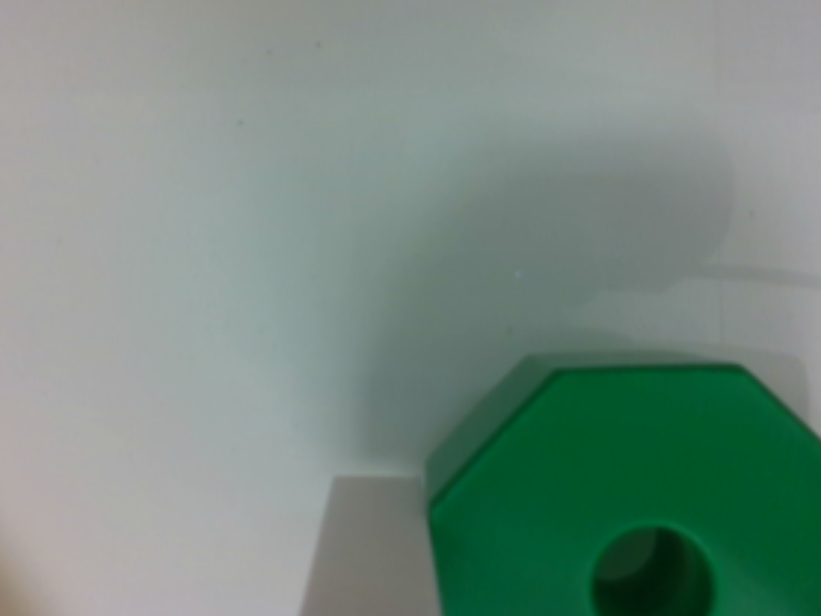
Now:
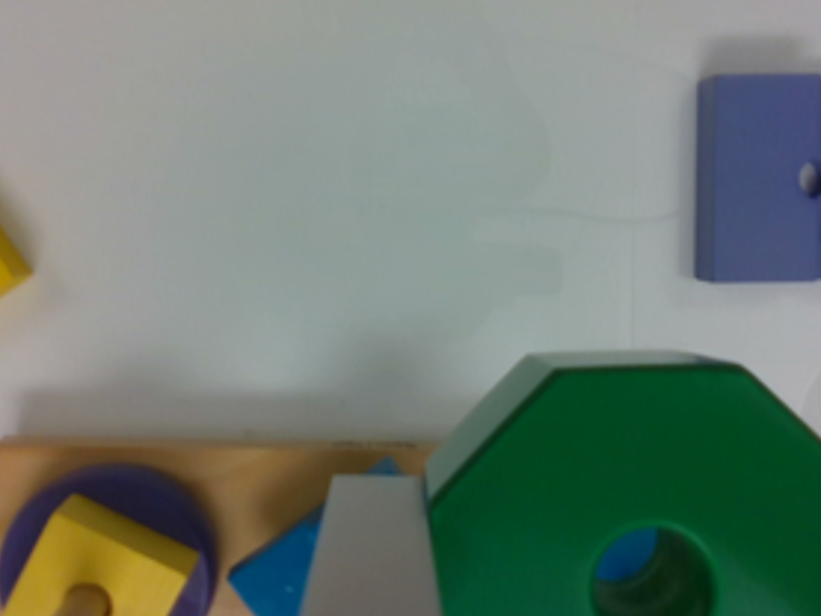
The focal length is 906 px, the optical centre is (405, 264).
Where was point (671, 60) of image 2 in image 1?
out of view
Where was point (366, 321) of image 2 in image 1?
out of view
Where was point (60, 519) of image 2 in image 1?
out of view
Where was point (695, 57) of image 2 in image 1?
out of view
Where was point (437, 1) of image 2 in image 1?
out of view
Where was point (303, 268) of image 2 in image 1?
out of view
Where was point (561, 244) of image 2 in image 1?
out of view
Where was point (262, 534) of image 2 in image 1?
out of view
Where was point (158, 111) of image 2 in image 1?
[321, 376]
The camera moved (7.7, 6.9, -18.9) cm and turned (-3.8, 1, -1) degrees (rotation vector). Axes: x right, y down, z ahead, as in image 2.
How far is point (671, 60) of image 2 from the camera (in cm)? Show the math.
Match in image 1: out of view, so can't triangulate
Estimated depth ≈ 35.5 cm
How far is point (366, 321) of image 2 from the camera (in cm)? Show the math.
Match in image 1: out of view, so can't triangulate
Estimated depth ≈ 35.9 cm
